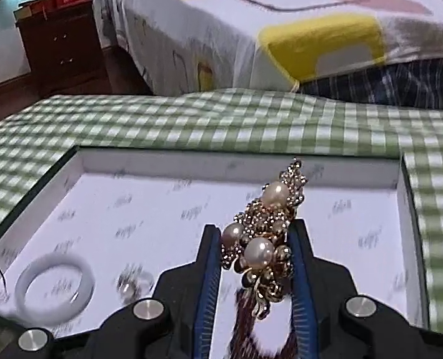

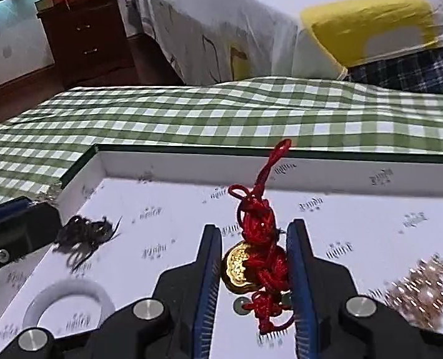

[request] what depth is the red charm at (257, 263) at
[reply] The red charm at (257, 263) has a depth from the camera of 11.1 cm.
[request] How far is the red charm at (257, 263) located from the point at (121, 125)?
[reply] The red charm at (257, 263) and the point at (121, 125) sit about 34.8 cm from each other.
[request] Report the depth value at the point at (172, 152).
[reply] The z-distance from the camera to the point at (172, 152) is 31.0 cm.
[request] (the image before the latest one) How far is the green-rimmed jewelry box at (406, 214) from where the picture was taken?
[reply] The image puts the green-rimmed jewelry box at (406, 214) at a depth of 25.9 cm.
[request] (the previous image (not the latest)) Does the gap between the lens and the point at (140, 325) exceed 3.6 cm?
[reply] Yes.
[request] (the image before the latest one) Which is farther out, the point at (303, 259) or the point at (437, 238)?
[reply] Of the point at (303, 259) and the point at (437, 238), the one sitting further away is the point at (437, 238).
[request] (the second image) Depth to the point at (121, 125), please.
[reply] From the lens, the point at (121, 125) is about 42.4 cm away.
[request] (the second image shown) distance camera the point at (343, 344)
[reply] The point at (343, 344) sits 6.8 cm from the camera.
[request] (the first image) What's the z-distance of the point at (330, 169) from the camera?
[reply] Relative to the camera, the point at (330, 169) sits at a depth of 31.7 cm.
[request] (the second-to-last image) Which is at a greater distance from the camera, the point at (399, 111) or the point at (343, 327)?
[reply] Of the point at (399, 111) and the point at (343, 327), the more remote from the camera is the point at (399, 111).
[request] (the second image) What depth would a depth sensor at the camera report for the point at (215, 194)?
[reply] From the lens, the point at (215, 194) is about 30.3 cm away.
